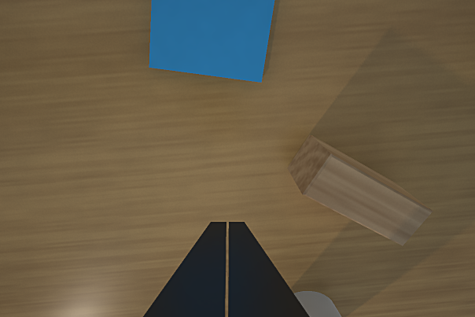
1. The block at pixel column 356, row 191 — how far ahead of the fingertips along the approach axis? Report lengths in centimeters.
3.9 cm
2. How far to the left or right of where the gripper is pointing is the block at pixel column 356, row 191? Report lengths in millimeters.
right: 65 mm
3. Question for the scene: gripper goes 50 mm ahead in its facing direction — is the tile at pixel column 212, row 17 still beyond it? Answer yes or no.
yes
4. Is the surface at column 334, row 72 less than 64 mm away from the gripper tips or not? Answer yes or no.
no
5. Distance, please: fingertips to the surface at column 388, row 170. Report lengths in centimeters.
12.7 cm
